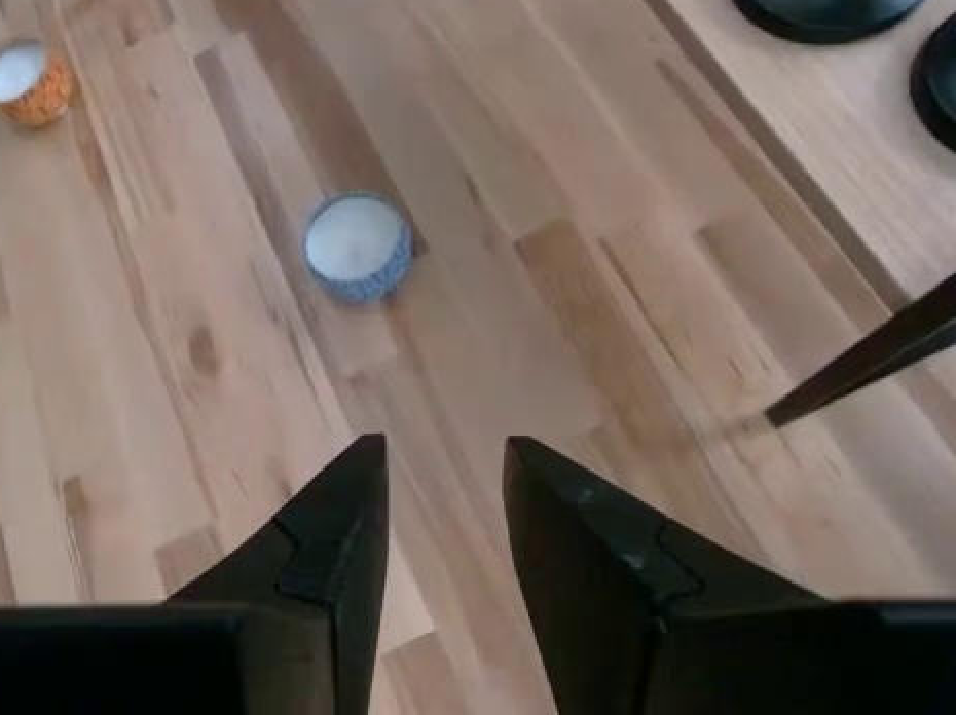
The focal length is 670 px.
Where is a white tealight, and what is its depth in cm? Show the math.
Position in the image: (354, 233)
Opposite edges: (332, 278), (373, 197)
Apparent size = sqrt((373 - 332)^2 + (278 - 197)^2) = 91 px
Physical size ≈ 5.4 cm
Distance = focal length * physical size / apparent size = 670 * 5.4 / 91 = 39.8 cm
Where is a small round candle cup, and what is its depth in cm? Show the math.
Position in the image: (25, 87)
Opposite edges: (9, 118), (47, 50)
Apparent size = sqrt((47 - 9)^2 + (118 - 50)^2) = 78 px
Physical size ≈ 5.6 cm
Distance = focal length * physical size / apparent size = 670 * 5.6 / 78 = 48.1 cm
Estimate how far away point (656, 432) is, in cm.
35.0
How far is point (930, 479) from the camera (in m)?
0.319
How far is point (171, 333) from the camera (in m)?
0.424
